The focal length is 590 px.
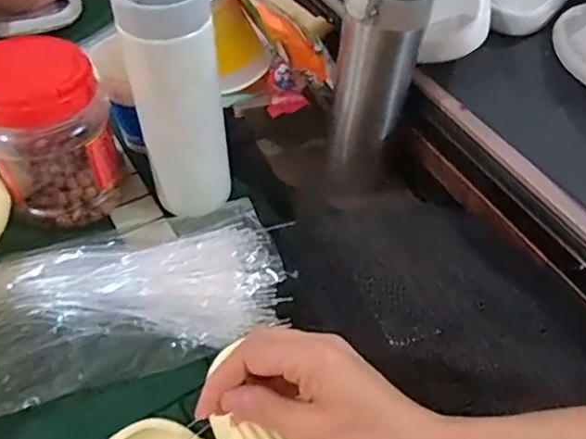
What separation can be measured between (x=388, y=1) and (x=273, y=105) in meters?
0.15

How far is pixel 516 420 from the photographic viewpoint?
0.33 meters

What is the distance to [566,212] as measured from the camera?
40.7cm

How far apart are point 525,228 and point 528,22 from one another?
204mm

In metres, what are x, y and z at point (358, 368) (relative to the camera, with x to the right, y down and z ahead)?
(0.039, 0.084, 0.346)

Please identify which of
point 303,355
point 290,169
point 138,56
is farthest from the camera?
point 290,169

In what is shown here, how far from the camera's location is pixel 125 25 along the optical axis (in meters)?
0.40

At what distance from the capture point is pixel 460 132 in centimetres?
48.2

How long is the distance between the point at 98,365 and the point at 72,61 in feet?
0.73

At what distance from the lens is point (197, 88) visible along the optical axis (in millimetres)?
438

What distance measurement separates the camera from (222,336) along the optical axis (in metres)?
0.45

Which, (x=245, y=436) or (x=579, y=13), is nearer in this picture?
(x=245, y=436)

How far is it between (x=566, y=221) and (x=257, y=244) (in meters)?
0.23

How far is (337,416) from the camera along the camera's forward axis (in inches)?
12.92

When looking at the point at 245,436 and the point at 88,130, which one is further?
the point at 88,130

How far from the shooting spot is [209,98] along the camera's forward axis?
457 mm

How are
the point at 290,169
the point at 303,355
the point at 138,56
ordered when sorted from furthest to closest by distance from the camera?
the point at 290,169 → the point at 138,56 → the point at 303,355

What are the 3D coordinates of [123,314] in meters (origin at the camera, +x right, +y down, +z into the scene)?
(-0.122, 0.068, 0.461)

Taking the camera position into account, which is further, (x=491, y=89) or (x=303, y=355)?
(x=491, y=89)

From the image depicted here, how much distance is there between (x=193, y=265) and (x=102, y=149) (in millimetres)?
139

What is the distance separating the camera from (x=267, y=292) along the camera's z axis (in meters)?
0.43

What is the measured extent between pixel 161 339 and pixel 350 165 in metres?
0.21

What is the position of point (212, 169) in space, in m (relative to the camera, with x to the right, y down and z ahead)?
(-0.063, -0.041, 0.487)
